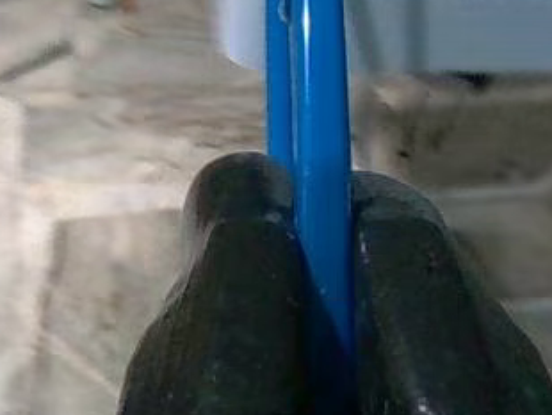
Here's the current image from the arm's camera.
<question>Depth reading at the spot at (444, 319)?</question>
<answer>about 0.064 meters</answer>
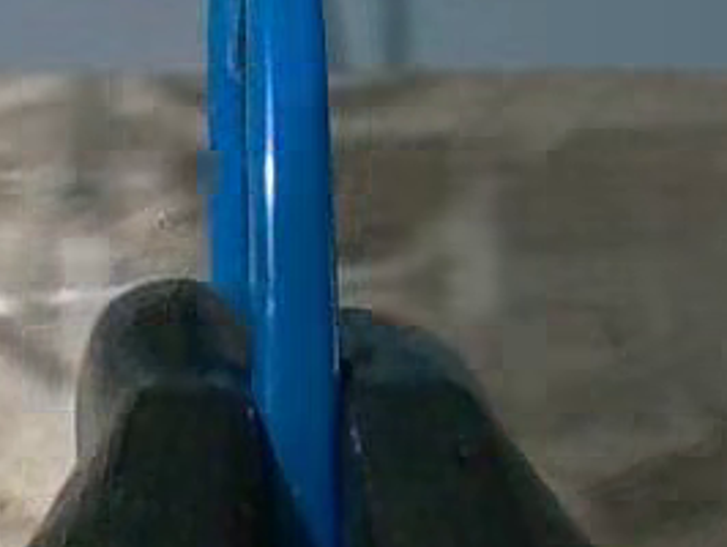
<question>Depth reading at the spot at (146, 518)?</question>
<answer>about 0.062 meters</answer>
